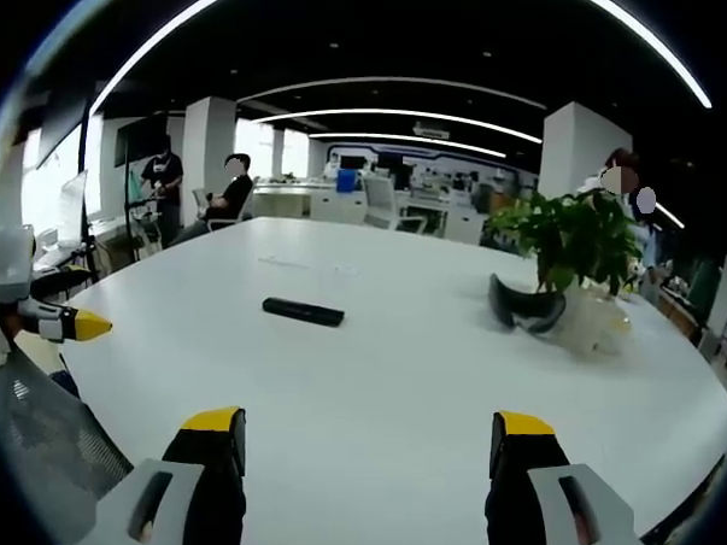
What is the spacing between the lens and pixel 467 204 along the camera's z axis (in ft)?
9.866

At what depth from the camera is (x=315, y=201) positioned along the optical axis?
2843 mm

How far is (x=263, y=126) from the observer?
15.898ft

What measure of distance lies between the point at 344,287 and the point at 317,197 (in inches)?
98.14

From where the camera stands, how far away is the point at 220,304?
0.431 meters

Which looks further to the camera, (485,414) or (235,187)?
(235,187)

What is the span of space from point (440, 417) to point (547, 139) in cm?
382.1

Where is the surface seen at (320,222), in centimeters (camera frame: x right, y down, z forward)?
(-20.7, -24.1, 119.2)

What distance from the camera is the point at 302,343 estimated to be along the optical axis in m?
0.358

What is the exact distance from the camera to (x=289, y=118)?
513.4 cm

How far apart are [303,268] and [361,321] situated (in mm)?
271

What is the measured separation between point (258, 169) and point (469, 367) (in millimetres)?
5908

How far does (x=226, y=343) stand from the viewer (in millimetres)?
333

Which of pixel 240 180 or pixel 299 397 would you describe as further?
pixel 240 180

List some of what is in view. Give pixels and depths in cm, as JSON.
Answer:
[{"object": "green leafy potted plant", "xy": [567, 240], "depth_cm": 35.0}]

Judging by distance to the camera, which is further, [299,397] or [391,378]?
[391,378]

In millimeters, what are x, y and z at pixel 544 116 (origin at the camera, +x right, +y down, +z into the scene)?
(2764, -2503, 2632)

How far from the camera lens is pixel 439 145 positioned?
528.5 cm
